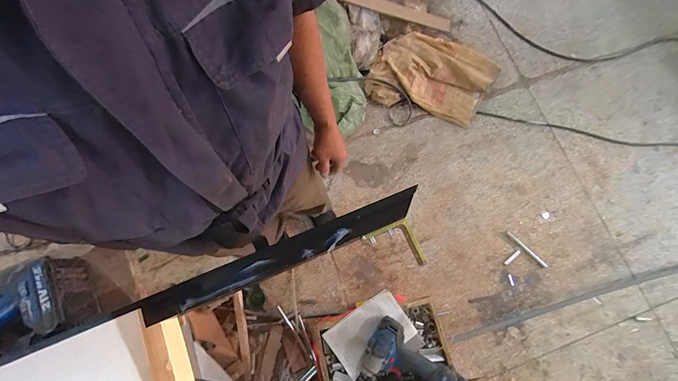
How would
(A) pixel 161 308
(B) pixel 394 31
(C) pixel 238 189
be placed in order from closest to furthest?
(C) pixel 238 189 → (A) pixel 161 308 → (B) pixel 394 31

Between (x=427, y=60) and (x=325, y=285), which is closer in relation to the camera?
(x=325, y=285)

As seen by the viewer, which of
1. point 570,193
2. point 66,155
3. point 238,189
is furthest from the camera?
point 570,193

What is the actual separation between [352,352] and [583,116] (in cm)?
168.1

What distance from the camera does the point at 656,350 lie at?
1.26 meters

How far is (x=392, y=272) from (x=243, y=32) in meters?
1.29

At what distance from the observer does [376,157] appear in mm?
1525

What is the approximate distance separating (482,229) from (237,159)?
53.91 inches

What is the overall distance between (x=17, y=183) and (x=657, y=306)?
1988 millimetres

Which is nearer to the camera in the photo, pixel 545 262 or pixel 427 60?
pixel 545 262

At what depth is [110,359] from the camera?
1.269 ft

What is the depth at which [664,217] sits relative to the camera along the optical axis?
1431 millimetres

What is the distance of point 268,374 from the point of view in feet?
3.99

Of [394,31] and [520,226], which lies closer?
[520,226]

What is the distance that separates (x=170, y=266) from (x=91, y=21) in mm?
1419

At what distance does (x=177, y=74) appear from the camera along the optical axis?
0.787ft

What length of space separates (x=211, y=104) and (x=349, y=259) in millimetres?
1183

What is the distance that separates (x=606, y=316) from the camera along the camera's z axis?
1315 mm

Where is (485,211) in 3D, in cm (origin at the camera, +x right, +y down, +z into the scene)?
(69.2, 9.8, 147.2)

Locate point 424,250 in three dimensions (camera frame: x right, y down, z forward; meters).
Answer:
(0.376, 0.267, 1.374)

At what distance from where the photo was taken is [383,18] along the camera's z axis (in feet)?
5.27

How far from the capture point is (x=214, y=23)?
235mm

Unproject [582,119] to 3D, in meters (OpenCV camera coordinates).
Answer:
(1.282, -0.378, 1.644)
